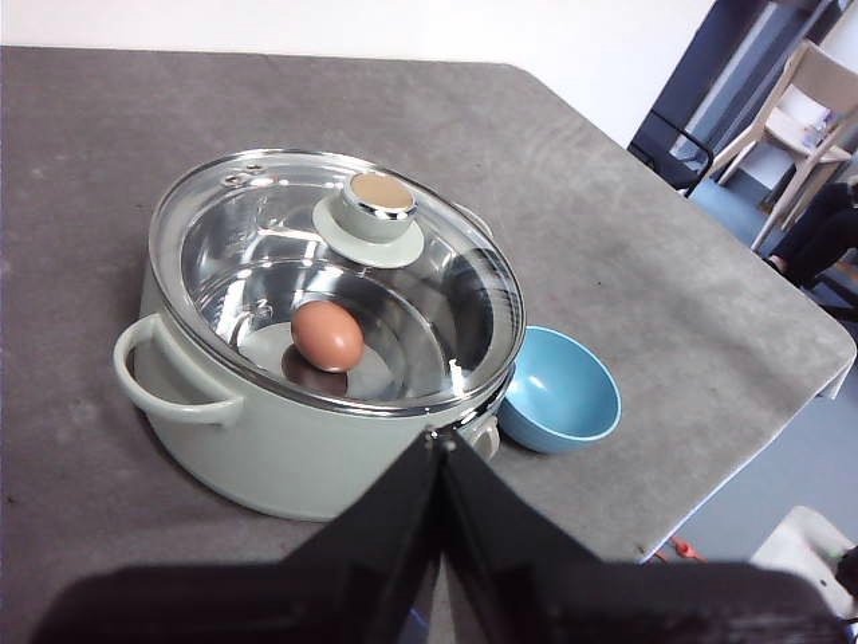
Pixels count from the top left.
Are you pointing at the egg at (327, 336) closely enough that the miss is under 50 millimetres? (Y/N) N.
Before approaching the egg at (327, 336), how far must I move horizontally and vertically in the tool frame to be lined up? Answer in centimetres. Left: 7.6 centimetres, down: 8.3 centimetres.
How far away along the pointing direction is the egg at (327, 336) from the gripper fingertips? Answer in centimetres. Roughly 27.2 centimetres.
